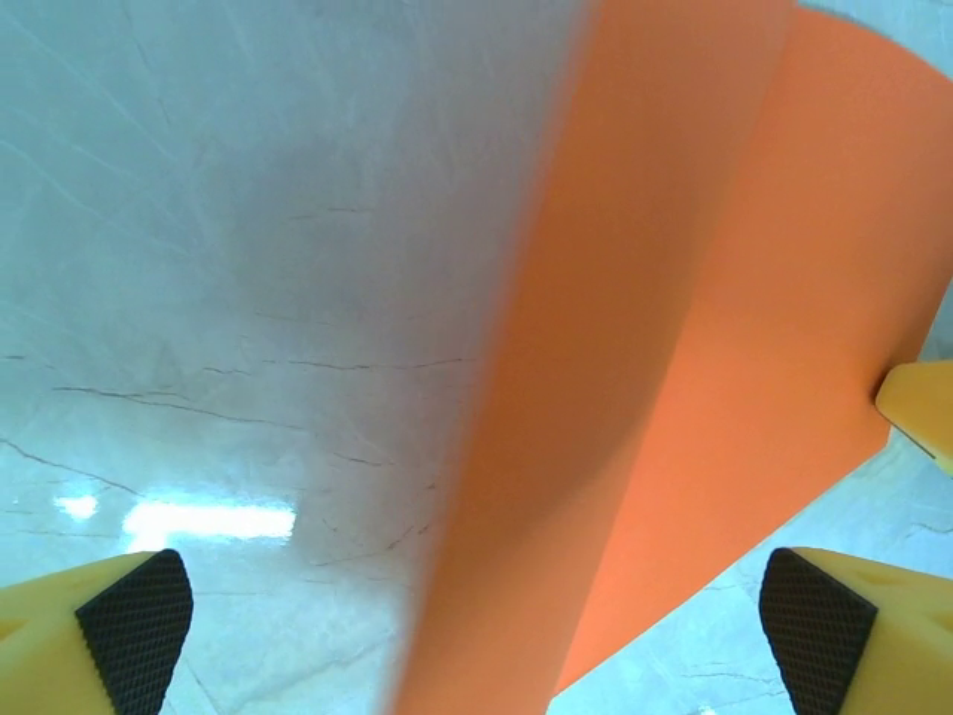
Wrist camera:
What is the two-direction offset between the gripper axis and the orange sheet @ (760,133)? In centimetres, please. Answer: right 7.3, up 5.9
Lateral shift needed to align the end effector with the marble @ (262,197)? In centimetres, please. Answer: left 4.2
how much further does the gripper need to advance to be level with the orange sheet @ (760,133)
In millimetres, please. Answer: 88
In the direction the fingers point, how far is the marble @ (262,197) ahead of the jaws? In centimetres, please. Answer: 5.3
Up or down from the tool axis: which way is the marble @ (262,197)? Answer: up
